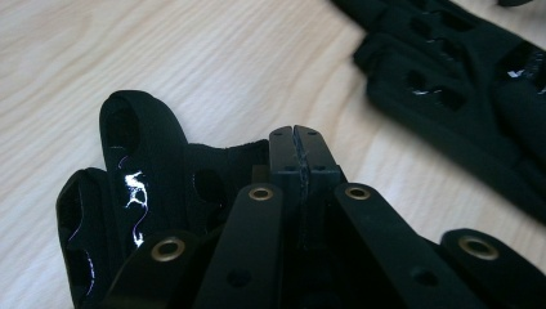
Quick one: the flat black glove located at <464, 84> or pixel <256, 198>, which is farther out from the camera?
Of pixel <256, 198> and the flat black glove located at <464, 84>, the one with the larger depth is the flat black glove located at <464, 84>.
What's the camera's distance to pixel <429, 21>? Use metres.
The distance between the lens and pixel <429, 21> is 0.144 metres.
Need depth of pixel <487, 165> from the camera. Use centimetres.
The distance from the camera to pixel <487, 165> is 12.3 centimetres.
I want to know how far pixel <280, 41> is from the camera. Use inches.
Relative to the camera, pixel <280, 41> sits at a depth of 5.6 inches.
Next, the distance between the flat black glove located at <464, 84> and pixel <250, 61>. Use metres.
As the crow flies, the flat black glove located at <464, 84> to pixel <250, 61> is 0.102 metres.
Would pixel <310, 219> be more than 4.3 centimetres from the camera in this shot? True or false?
true
